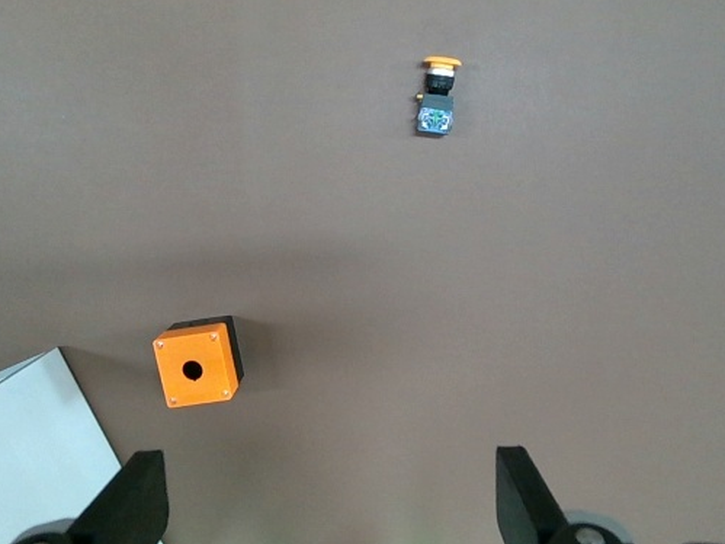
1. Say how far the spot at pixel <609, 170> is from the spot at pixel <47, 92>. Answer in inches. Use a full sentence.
Taking depth into account, the spot at pixel <609, 170> and the spot at pixel <47, 92> are 24.3 inches apart.
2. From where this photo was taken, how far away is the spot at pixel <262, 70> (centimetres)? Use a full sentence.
In camera coordinates, the spot at pixel <262, 70> has a depth of 59.3 centimetres.
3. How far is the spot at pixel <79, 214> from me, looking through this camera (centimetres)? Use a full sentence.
The spot at pixel <79, 214> appears at a camera distance of 62.9 centimetres.
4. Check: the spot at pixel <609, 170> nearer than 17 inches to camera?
No.
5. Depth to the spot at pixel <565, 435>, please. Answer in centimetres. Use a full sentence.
The distance from the camera to the spot at pixel <565, 435> is 67.3 centimetres.
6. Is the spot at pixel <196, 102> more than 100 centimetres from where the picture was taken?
No.
